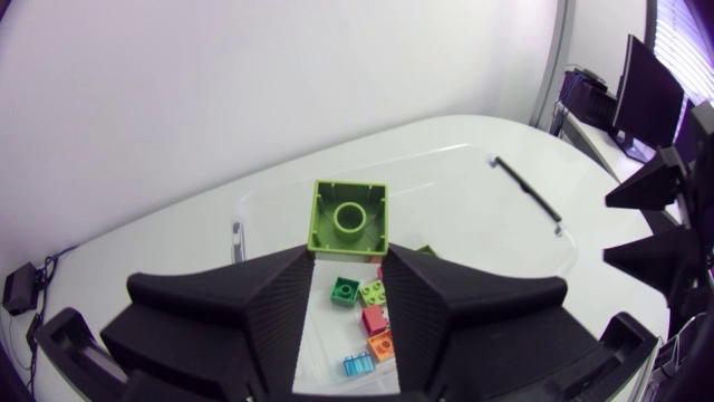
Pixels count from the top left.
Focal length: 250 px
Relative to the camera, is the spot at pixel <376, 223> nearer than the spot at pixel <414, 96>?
Yes.
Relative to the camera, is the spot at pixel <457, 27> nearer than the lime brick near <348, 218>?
No.
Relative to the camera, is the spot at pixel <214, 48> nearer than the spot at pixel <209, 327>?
No.
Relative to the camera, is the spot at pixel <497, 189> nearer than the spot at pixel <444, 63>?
Yes.
